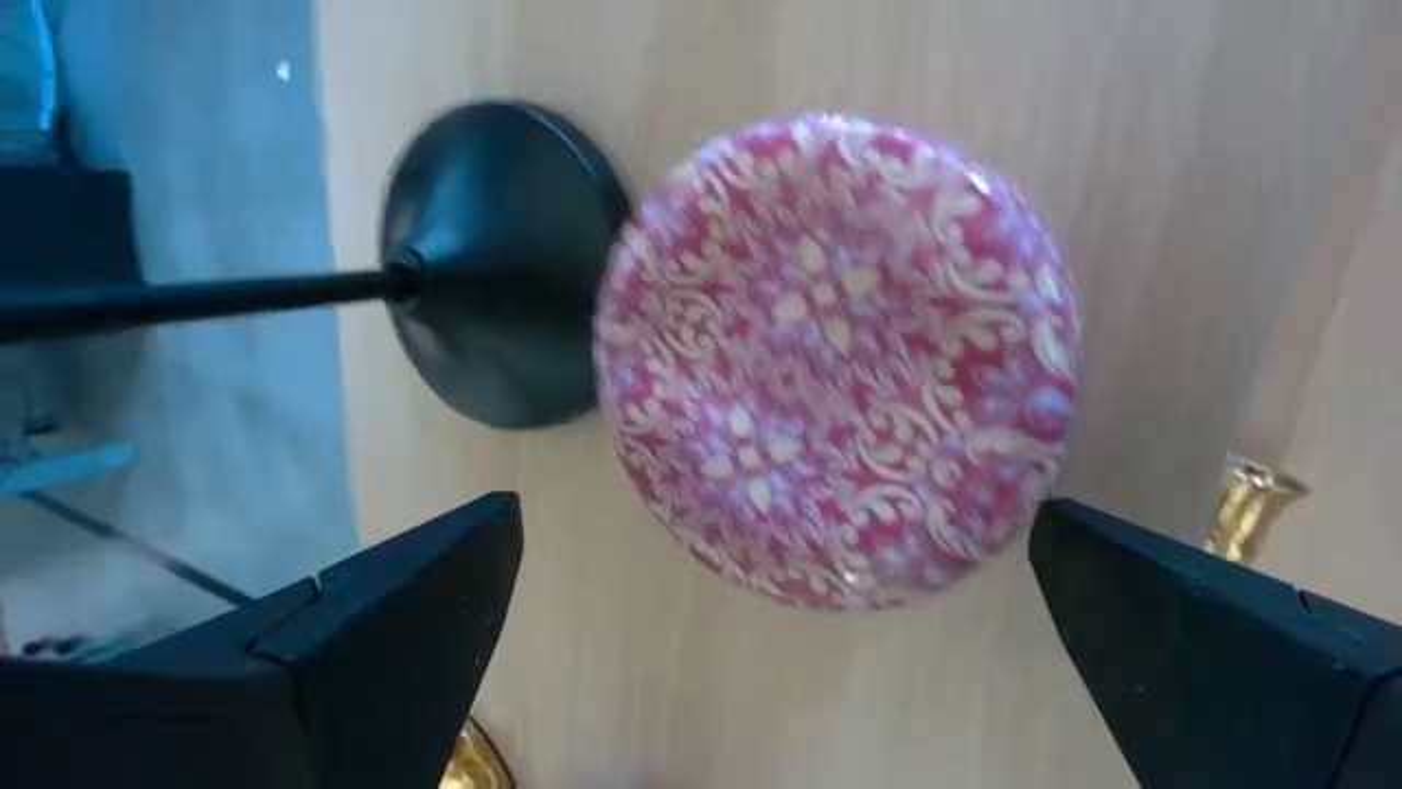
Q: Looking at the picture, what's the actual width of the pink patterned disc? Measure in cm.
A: 5.9 cm
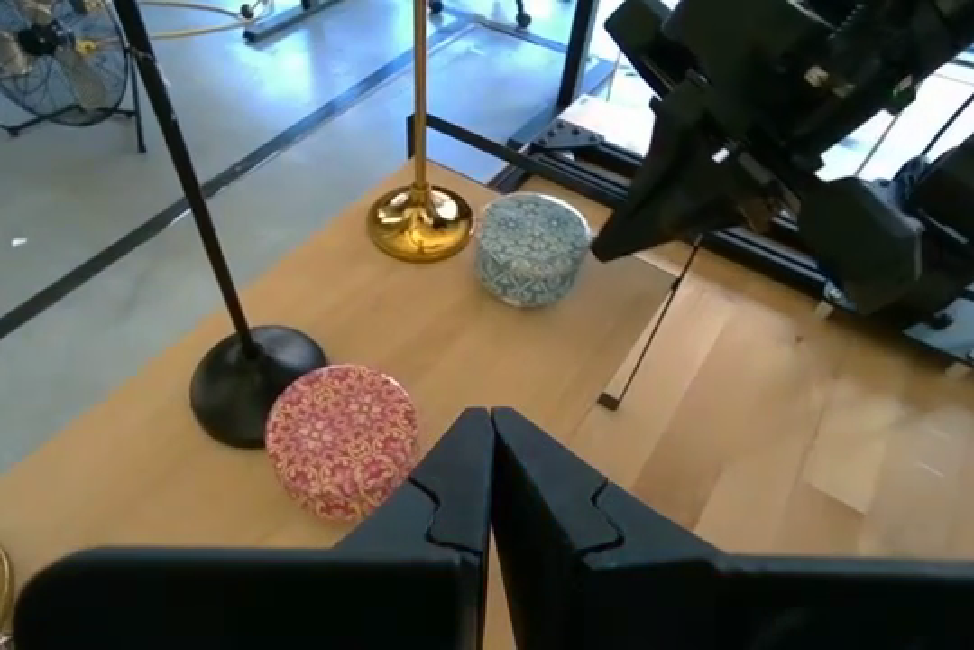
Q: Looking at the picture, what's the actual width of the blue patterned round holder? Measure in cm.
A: 5.5 cm
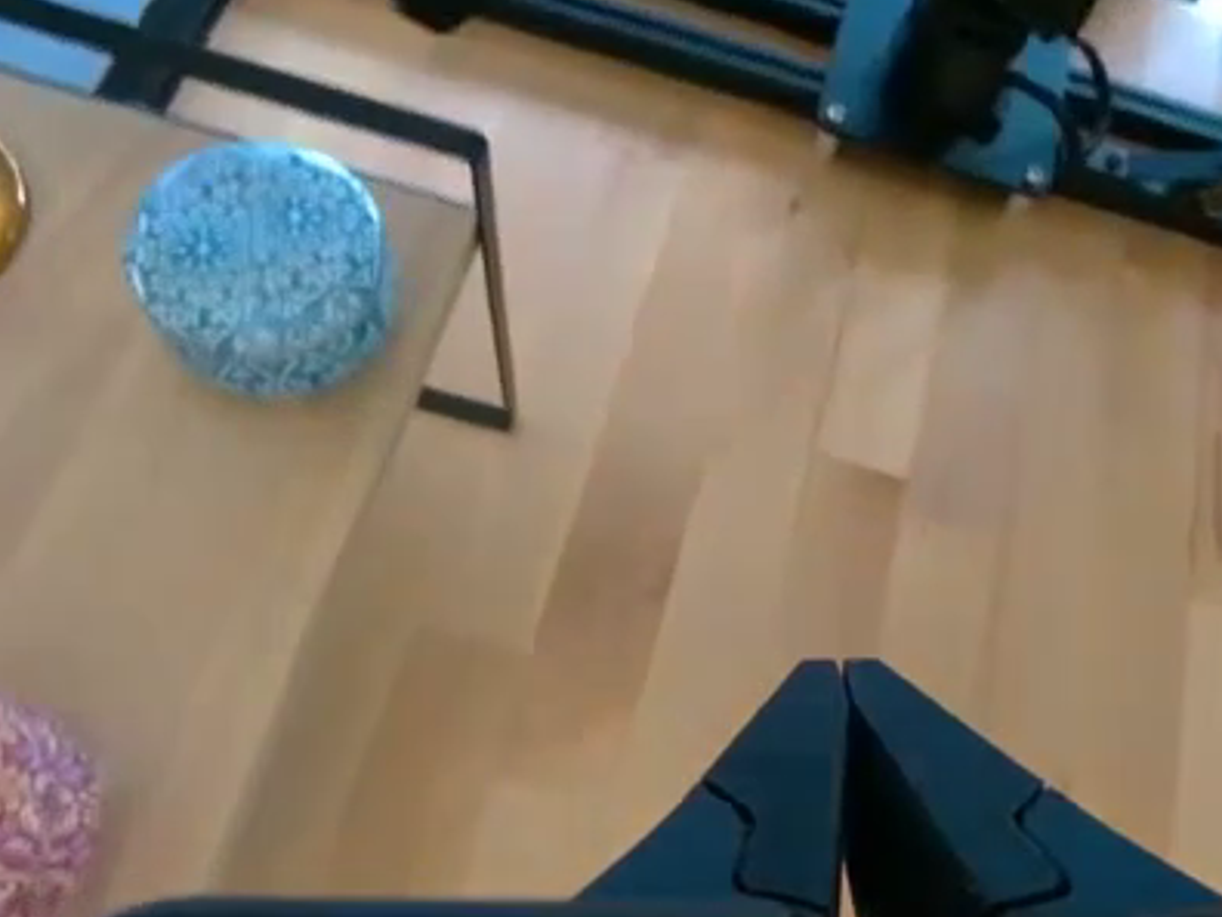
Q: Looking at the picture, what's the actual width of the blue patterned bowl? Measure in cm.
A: 6.1 cm
